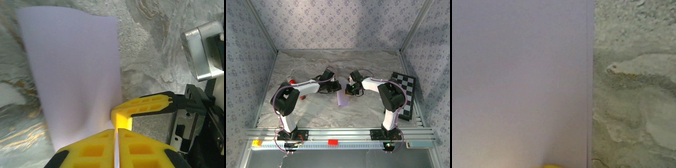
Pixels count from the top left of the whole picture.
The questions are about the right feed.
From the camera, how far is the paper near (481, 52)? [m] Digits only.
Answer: 0.086
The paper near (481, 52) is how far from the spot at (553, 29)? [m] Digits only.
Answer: 0.031
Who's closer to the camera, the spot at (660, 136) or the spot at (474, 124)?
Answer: spot at (660, 136)
